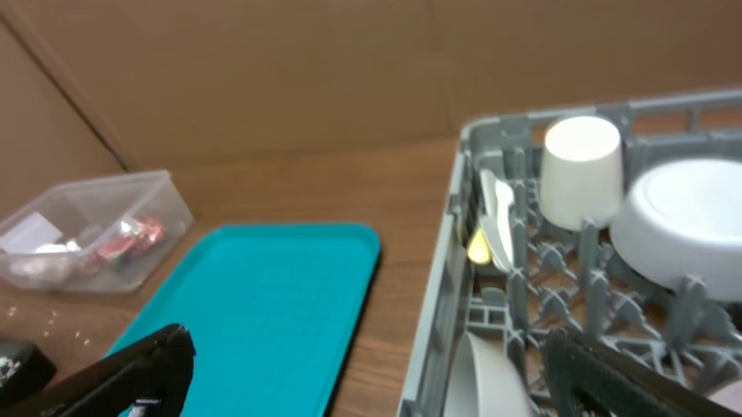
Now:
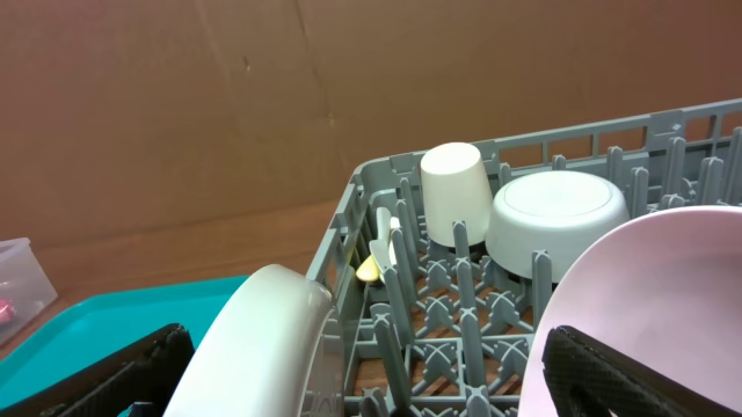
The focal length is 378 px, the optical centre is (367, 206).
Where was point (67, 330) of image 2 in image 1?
[208, 255]
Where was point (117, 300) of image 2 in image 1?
[243, 232]
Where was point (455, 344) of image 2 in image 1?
hidden
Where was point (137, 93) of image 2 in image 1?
[242, 26]
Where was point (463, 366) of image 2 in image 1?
hidden
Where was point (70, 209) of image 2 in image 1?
[189, 135]
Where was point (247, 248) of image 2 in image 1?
[351, 189]
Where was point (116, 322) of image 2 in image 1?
[245, 254]
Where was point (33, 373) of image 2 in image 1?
[191, 290]
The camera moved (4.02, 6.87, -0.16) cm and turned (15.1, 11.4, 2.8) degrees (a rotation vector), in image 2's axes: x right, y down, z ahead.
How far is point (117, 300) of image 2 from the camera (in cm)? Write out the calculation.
Match in image 1: (243, 232)
Lens distortion: small
Corrected for the turn = (243, 232) rotated by (-15.1, -11.4, -2.8) degrees = (146, 354)
Parallax in y = 354 − 300 = 54 px
Pixels from centre = 354 − 206 = 148 px
Depth = (focal length × move down − pixels from centre × move ahead) / parallax = (378 × 6.87 − 148 × (-0.16)) / 54 = (2596.86 − (-23.68)) / 54 = 2620.54 / 54 = 48.5 cm
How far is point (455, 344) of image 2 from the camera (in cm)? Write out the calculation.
Match in image 1: hidden, so can't triangulate
Estimated depth ≈ 28.8 cm
